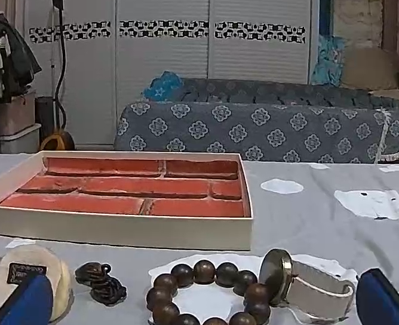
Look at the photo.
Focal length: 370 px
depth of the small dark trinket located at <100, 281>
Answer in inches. 10.6 in
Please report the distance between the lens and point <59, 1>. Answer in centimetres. 285.8 cm
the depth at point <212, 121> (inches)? 64.6 in
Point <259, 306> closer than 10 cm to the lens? no
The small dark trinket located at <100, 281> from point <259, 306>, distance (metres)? 0.122 m
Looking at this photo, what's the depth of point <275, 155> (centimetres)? 167.2 cm
